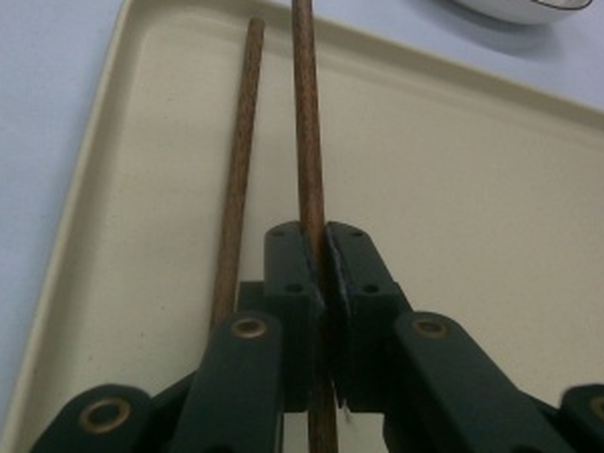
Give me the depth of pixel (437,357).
around 6.2 cm
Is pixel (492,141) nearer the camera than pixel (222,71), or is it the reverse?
pixel (222,71)
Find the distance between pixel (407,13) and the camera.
around 26.3 cm
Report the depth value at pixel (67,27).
around 15.6 cm
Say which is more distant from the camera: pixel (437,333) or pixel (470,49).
pixel (470,49)
